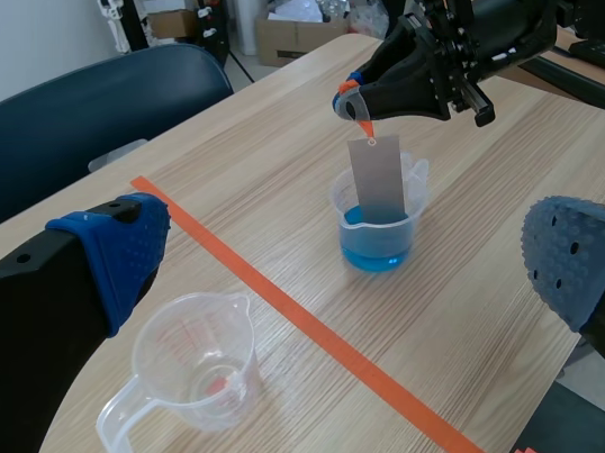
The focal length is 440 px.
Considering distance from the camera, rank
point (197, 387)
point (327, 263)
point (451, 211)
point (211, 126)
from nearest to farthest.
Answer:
point (197, 387), point (327, 263), point (451, 211), point (211, 126)

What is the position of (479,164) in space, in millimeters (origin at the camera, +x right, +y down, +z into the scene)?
(230, -80, 572)

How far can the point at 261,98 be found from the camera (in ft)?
2.371

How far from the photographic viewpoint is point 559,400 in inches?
22.21

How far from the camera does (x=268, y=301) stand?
44.7cm

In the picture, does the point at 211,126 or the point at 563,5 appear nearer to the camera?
the point at 563,5

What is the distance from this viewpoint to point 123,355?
1.384 feet

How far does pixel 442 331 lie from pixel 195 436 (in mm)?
238

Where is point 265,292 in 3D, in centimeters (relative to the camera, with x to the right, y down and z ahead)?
(-3.7, 6.8, 45.4)

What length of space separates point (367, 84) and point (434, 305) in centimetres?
22.7

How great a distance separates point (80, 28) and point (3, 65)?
1.088ft

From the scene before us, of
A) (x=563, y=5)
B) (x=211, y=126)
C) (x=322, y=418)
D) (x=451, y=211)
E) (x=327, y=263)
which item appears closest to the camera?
(x=563, y=5)

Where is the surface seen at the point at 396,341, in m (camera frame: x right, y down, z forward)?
(0.087, 0.107, 0.411)

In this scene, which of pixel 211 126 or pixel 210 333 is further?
pixel 211 126

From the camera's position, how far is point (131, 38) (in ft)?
6.016

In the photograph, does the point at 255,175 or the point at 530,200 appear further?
the point at 255,175

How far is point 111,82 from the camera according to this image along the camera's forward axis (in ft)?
2.337

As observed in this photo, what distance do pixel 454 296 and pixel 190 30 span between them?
208.0 centimetres

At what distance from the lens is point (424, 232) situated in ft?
1.644

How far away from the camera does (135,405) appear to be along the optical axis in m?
0.319

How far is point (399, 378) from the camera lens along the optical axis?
1.270ft

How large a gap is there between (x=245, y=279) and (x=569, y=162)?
436 mm

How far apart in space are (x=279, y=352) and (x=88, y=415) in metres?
0.174
